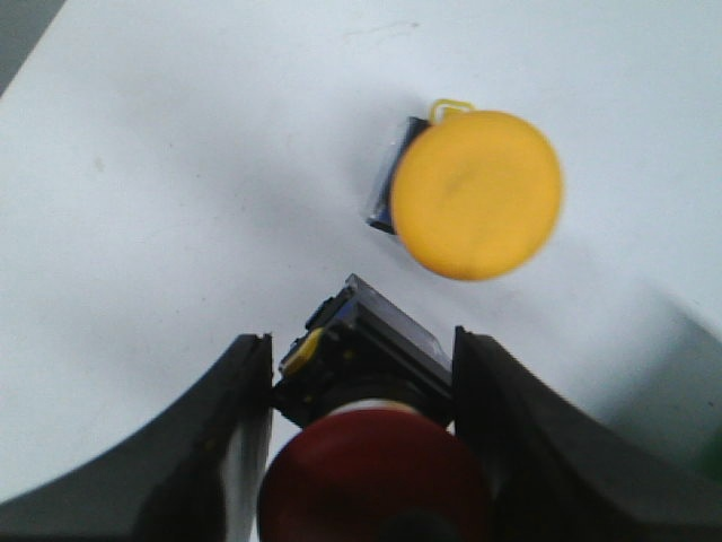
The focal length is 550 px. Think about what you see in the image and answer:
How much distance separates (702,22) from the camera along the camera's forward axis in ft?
0.621

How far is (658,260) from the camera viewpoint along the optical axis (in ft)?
0.668

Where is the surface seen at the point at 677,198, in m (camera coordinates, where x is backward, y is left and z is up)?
(-0.200, -0.113, 0.017)

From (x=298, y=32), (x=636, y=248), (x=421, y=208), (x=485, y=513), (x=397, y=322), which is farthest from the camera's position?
(x=636, y=248)

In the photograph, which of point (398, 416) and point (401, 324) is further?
point (401, 324)

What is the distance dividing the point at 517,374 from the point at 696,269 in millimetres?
140

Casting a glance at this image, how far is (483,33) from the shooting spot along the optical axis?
0.605 ft

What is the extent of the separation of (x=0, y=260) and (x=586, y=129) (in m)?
0.202

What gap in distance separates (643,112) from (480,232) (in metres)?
0.114

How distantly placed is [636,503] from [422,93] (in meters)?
0.147

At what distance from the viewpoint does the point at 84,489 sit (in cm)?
6.6

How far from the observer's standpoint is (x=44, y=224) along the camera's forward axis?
0.183 meters

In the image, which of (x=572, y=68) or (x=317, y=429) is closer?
(x=317, y=429)

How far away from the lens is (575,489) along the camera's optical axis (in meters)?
0.070

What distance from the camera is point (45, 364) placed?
19.1 centimetres

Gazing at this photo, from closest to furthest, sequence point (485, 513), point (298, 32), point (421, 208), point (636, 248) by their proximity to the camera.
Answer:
point (485, 513)
point (421, 208)
point (298, 32)
point (636, 248)

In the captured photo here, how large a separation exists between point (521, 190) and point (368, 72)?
0.087 metres

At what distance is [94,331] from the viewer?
0.190 metres

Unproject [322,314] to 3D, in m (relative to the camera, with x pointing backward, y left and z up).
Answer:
(-0.155, 0.011, -0.019)

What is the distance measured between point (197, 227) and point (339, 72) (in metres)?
0.070

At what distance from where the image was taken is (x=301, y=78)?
0.598ft

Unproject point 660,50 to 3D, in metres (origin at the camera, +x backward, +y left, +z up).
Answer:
(-0.190, -0.102, 0.067)
